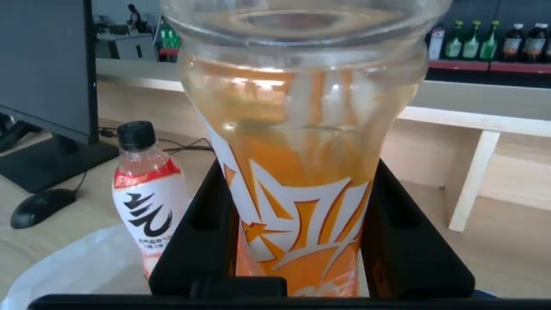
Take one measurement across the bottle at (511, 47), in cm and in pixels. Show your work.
Real size ≈ 18.0 cm
Endpoints: (508, 61), (517, 24)
Size in pixels = √((517 − 508)² + (61 − 24)²) = 38 px
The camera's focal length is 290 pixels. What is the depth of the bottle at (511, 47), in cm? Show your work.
Distance = focal length × real size / size in pixels = 290 × 18.0 / 38 = 137.4 cm
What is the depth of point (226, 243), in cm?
7.6
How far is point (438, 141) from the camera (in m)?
0.446
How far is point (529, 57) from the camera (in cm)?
134.9
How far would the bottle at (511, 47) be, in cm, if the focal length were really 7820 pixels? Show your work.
Distance = focal length × real size / size in pixels = 7820 × 18.0 / 38 = 3704.2 cm
